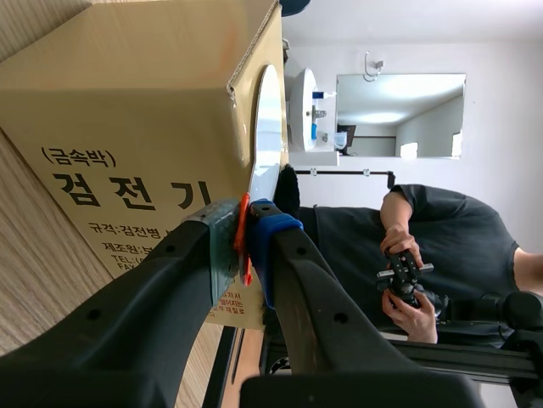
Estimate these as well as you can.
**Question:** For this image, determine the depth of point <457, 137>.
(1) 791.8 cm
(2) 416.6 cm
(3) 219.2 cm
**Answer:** (3) 219.2 cm

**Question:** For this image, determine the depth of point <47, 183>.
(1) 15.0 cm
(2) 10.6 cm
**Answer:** (1) 15.0 cm

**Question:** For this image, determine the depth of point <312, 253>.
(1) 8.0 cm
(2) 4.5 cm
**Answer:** (1) 8.0 cm

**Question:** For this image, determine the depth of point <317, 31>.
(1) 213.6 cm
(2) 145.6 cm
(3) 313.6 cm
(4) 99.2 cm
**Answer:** (1) 213.6 cm

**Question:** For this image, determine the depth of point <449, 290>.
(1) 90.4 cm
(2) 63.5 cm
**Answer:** (1) 90.4 cm

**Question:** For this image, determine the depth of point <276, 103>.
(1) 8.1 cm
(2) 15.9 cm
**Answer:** (2) 15.9 cm

